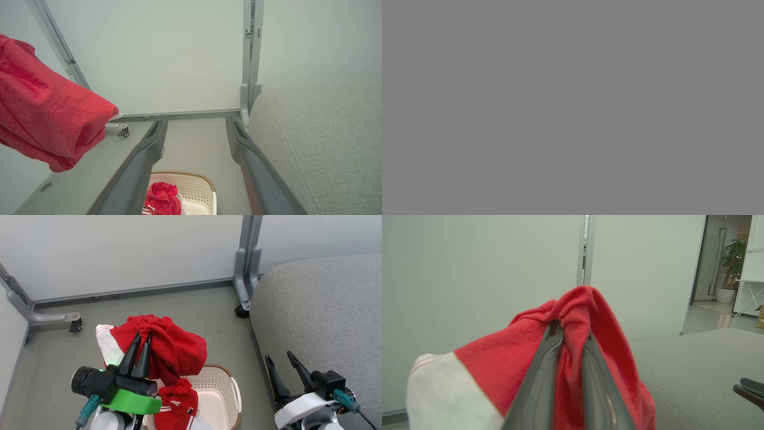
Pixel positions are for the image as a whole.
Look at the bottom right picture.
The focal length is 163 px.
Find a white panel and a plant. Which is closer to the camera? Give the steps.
White panel: pixel (470, 295), depth ≈ 64.0 cm
Plant: pixel (732, 266), depth ≈ 403.6 cm
Comparison: 64.0 < 403.6
Closer to the camera: white panel
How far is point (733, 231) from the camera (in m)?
4.036
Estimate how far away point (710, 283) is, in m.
4.220
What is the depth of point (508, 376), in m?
0.076
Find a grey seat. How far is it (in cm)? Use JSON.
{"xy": [698, 370], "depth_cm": 50.8}
